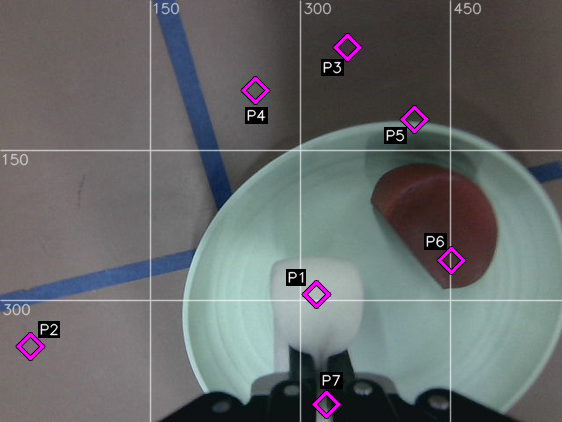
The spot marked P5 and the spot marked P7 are 5.6 inches apart.
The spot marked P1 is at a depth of 6.1 inches.
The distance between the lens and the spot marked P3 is 7.6 inches.
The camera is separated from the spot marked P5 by 8.0 inches.
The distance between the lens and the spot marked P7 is 5.1 inches.
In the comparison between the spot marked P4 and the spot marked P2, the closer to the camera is the spot marked P4.
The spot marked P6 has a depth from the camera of 7.2 inches.
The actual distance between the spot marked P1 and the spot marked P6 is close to 2.8 inches.
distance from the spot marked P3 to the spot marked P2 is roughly 9.4 inches
